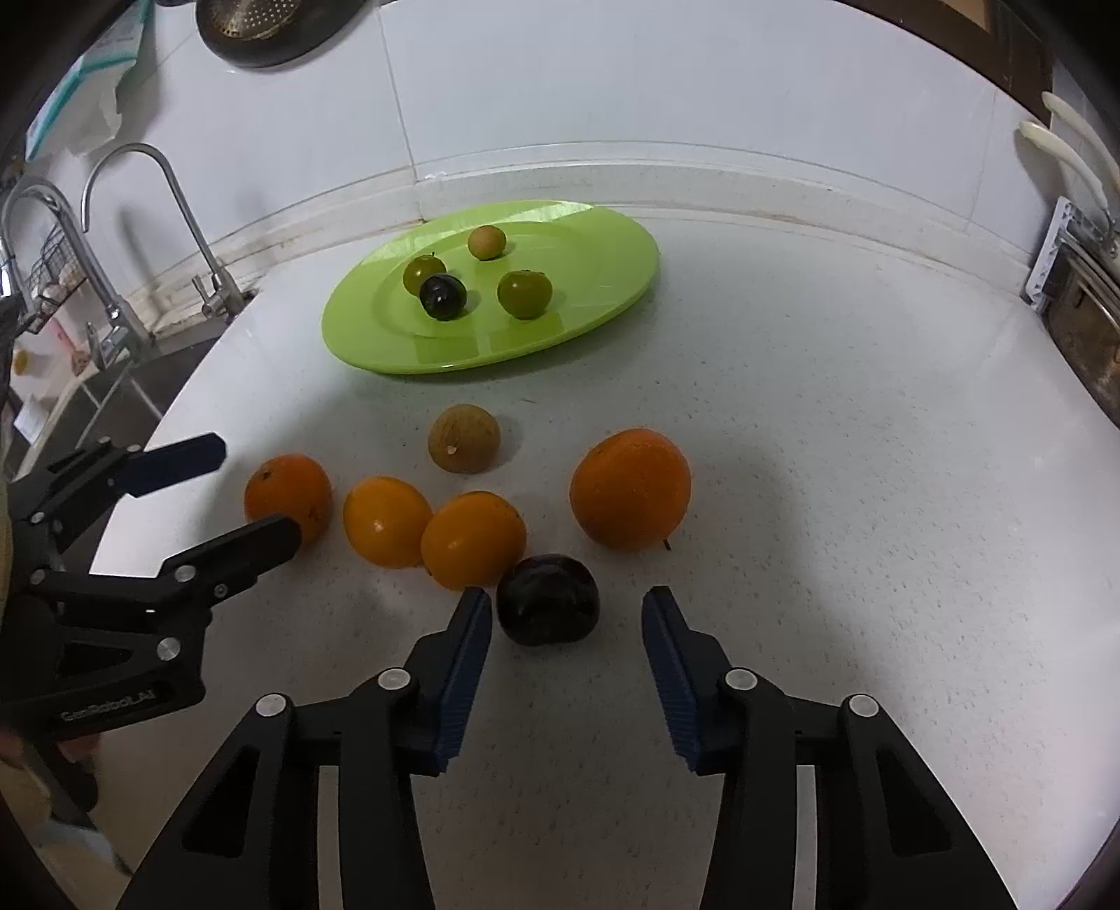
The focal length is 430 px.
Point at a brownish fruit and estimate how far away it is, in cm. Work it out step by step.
Pixel: (463, 437)
Opposite edges: (428, 439), (500, 439)
Apparent size = 500 - 428 = 72 px
Real size ≈ 2.9 cm
Depth = focal length · real size / apparent size = 430 · 2.9 / 72 = 17.3 cm
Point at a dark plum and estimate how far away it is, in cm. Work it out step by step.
Pixel: (549, 599)
Opposite edges: (541, 555), (552, 644)
Apparent size = √((552 - 541)² + (644 - 555)²) = 90 px
Real size ≈ 2.7 cm
Depth = focal length · real size / apparent size = 430 · 2.7 / 90 = 12.9 cm
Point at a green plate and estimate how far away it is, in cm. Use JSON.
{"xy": [378, 342], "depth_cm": 21.7}
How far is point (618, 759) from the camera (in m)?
0.111
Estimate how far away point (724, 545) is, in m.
0.148
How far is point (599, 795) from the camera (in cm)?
10.5
